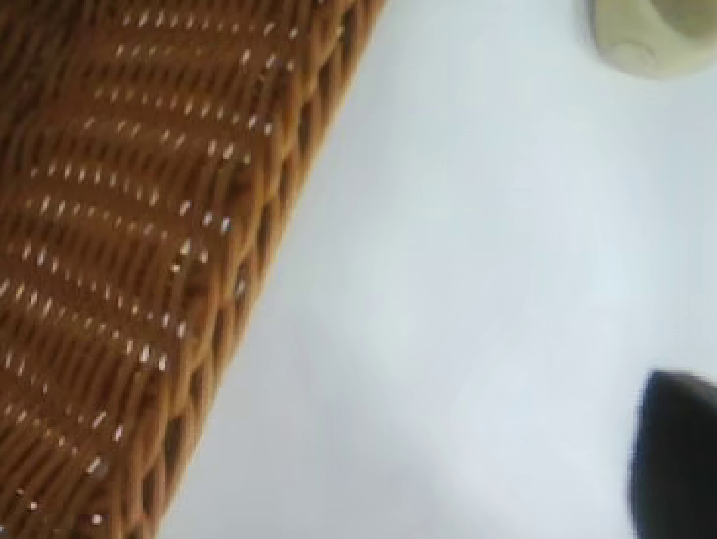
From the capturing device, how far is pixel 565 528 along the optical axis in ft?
1.570

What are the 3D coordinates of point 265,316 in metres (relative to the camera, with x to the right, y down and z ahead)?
(-0.032, 0.016, 0.344)

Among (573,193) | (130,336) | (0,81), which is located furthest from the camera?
(573,193)

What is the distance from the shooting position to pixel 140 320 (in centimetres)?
21.9

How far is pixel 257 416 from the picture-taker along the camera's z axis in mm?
348

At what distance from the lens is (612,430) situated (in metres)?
0.492

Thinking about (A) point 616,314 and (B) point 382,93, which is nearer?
(B) point 382,93

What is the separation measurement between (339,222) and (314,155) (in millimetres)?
137

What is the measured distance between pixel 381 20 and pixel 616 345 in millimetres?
208

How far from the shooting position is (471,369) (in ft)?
1.372

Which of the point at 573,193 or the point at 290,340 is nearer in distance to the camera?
the point at 290,340

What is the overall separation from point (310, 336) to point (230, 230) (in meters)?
0.148

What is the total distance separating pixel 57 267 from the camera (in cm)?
24.0

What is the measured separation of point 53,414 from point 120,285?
0.106 feet

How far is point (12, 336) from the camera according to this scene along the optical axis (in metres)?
0.241

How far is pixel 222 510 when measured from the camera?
13.48 inches

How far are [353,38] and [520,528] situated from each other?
0.291 m

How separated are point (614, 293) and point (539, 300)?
5.3 centimetres

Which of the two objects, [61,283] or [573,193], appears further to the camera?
[573,193]

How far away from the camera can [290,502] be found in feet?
1.192

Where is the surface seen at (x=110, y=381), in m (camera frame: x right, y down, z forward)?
(-0.054, 0.024, 0.217)

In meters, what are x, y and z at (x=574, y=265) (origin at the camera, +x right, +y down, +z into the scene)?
(0.095, -0.002, 0.454)

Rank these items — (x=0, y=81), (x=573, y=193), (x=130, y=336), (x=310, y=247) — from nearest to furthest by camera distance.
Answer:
(x=130, y=336) → (x=0, y=81) → (x=310, y=247) → (x=573, y=193)
